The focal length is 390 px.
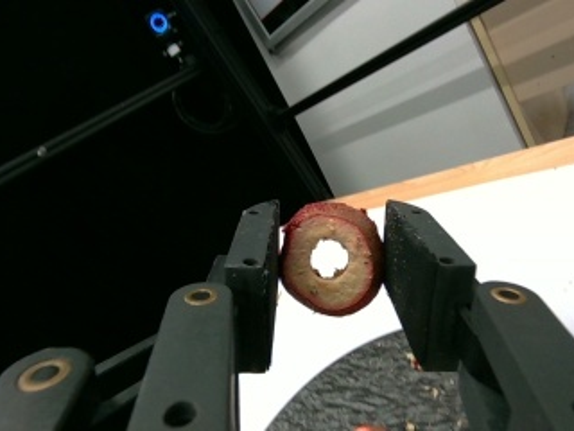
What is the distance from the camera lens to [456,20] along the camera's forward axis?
959mm

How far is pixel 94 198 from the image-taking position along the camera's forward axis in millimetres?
1248

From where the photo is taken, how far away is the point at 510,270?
25.9 cm

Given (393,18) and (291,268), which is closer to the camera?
(291,268)

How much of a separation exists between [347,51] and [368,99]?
211 mm

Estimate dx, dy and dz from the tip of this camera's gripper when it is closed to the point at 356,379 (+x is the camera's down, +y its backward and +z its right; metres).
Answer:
(0.094, -0.123, 0.029)

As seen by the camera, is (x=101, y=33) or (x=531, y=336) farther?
(x=101, y=33)

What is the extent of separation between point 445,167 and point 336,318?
139.5cm

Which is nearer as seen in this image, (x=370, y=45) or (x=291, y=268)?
(x=291, y=268)

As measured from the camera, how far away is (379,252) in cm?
10.5

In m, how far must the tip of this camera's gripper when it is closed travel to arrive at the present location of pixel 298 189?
1.550

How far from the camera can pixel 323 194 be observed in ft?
5.553

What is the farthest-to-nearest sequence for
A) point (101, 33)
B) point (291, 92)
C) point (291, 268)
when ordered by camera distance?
point (291, 92) → point (101, 33) → point (291, 268)

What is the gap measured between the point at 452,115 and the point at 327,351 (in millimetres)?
1363

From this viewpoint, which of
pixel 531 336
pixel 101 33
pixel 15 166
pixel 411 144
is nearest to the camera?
pixel 531 336

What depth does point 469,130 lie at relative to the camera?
4.684 ft

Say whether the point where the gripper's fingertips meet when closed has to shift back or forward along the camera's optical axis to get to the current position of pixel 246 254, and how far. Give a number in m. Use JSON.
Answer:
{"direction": "back", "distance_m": 0.032}

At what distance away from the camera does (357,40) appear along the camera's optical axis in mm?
1468

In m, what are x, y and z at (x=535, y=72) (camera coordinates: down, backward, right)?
(-0.473, -1.248, 0.824)

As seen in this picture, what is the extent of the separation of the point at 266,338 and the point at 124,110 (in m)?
1.390

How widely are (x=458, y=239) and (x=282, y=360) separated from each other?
0.181 meters

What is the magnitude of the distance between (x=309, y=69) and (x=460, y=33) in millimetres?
613

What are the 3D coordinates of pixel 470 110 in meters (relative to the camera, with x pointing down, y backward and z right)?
(-0.382, -1.387, 0.671)

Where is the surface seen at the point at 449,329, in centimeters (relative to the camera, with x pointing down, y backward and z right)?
(2.2, -7.4, 3.2)

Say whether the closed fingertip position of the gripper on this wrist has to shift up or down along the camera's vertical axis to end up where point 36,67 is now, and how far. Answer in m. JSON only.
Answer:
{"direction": "up", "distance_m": 0.448}

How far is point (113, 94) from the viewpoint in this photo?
131.6cm

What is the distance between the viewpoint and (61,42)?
1237 mm
